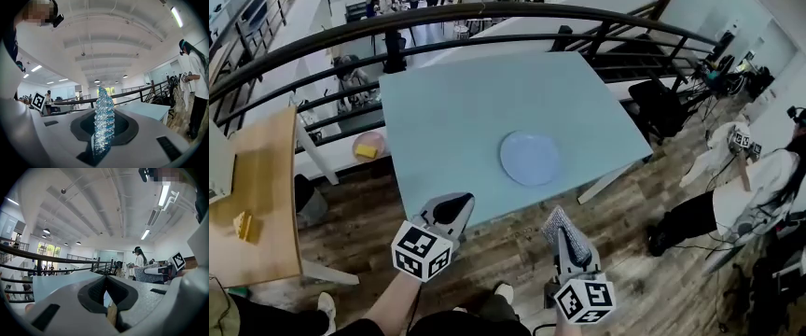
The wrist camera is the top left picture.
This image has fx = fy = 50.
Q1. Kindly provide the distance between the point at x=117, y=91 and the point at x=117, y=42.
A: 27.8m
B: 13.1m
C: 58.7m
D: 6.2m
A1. D

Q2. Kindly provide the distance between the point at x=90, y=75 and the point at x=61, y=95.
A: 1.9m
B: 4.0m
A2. B

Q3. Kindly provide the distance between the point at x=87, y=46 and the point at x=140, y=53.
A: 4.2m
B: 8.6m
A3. A

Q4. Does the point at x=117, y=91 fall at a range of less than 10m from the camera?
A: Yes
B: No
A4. A

